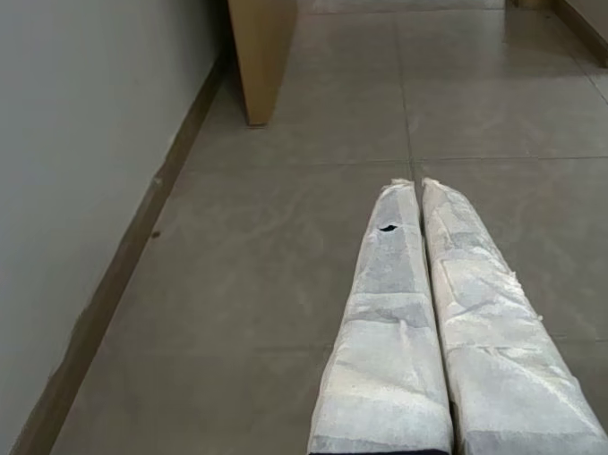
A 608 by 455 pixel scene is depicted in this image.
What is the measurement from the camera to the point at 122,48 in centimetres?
124.5

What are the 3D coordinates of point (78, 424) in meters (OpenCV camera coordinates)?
(-0.353, 0.311, 0.957)

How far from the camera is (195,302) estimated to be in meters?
1.151

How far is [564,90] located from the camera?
5.752 ft

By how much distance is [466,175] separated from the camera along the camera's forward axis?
1.425 metres

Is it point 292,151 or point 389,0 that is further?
point 389,0

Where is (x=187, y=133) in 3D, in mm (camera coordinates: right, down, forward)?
(-309, -252, 1615)

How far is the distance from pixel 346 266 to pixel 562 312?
16.54 inches

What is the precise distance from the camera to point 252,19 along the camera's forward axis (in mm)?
1506

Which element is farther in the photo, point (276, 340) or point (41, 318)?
point (276, 340)

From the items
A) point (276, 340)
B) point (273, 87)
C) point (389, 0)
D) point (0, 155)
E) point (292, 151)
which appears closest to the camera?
point (0, 155)

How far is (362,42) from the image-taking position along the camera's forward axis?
2196mm

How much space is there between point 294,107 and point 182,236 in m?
0.653

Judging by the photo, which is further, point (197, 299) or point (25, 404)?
point (197, 299)

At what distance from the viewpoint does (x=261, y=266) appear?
122.1cm

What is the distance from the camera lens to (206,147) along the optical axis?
1.639 metres

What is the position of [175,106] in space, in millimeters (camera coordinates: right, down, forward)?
(-328, -313, 1560)

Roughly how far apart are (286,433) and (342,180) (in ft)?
2.336

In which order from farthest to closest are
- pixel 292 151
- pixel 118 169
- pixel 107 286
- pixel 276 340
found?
pixel 292 151, pixel 118 169, pixel 107 286, pixel 276 340

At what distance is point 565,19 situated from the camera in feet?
7.241

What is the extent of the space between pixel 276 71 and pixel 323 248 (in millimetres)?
803

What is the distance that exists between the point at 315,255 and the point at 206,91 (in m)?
0.801

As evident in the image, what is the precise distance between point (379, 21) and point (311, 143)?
3.313ft
